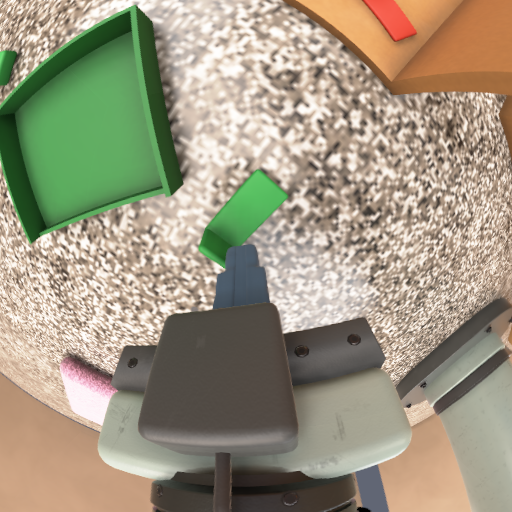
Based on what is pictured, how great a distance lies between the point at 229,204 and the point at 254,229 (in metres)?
0.03

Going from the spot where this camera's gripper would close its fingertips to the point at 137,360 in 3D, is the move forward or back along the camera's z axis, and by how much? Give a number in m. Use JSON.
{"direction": "back", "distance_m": 0.091}

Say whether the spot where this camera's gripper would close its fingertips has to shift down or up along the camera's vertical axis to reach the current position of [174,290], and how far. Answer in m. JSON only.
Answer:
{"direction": "down", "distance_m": 0.033}

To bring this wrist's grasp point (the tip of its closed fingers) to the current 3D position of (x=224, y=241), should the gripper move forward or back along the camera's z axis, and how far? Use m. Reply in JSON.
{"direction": "forward", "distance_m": 0.028}

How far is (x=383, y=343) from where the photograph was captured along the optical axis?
0.31 meters

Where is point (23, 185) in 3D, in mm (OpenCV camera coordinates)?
(-241, -73, 128)

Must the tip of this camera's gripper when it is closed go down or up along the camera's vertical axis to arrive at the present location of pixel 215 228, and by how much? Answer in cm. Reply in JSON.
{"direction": "up", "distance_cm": 2.7}

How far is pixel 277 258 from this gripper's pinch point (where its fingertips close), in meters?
0.06

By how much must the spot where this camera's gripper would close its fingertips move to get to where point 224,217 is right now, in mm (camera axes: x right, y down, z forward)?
(-18, -36, 21)

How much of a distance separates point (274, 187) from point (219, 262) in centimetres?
7.2

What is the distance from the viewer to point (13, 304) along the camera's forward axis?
0.23 metres

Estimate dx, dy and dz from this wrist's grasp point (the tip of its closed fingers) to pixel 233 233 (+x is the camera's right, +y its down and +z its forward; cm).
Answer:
(-1.1, -2.3, 2.9)

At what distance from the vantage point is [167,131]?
0.443 feet

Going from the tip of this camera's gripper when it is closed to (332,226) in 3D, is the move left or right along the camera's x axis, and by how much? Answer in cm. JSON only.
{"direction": "right", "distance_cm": 7.9}

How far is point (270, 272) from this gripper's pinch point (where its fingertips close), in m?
0.06

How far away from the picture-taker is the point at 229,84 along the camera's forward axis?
12.7 cm

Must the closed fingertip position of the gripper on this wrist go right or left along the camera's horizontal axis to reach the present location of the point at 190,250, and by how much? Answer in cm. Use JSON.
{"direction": "left", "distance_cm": 5.3}

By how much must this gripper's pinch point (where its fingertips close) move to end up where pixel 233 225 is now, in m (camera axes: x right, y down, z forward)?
(-0.011, -0.030, 0.025)

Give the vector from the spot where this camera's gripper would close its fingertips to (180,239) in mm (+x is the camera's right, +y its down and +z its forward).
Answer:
(-60, -19, 35)

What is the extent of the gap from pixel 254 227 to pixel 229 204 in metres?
0.03
